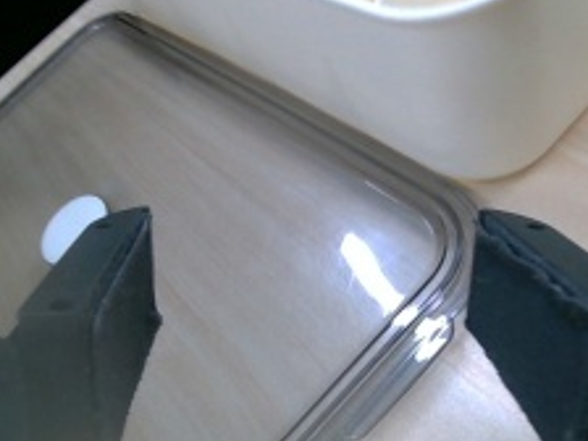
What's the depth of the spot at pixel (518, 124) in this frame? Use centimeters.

It's about 16.2 centimeters away.

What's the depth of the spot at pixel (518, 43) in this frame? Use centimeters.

It's about 13.6 centimeters away.

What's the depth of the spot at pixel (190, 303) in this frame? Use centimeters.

It's about 20.6 centimeters away.

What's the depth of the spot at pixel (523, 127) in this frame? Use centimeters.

It's about 16.4 centimeters away.

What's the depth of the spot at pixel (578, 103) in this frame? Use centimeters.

It's about 17.6 centimeters away.

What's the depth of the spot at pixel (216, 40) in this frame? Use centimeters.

It's about 25.7 centimeters away.

